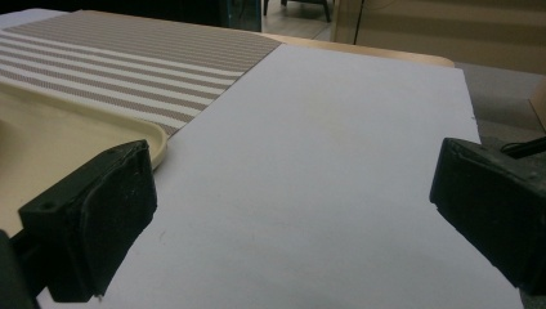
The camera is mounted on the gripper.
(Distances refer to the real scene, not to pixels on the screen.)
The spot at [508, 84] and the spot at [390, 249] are 233.3 centimetres apart.
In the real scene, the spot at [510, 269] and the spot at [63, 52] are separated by 50.5 centimetres, point to point.
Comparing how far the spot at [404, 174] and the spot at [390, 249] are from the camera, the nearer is the spot at [390, 249].
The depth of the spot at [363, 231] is 16.1 centimetres.
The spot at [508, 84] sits 185.0 centimetres from the camera.
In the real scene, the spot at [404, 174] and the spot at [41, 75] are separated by 40.3 centimetres, point to point.
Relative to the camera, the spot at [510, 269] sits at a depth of 6.7 centimetres.
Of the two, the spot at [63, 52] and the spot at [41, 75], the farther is the spot at [63, 52].
